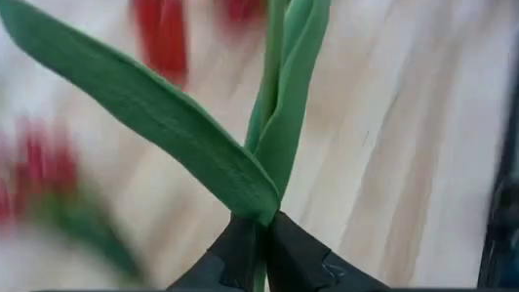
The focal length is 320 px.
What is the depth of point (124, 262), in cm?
29.6
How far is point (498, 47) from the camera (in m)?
0.439
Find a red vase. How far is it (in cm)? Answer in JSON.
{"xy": [160, 9], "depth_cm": 28.6}
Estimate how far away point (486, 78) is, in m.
0.416
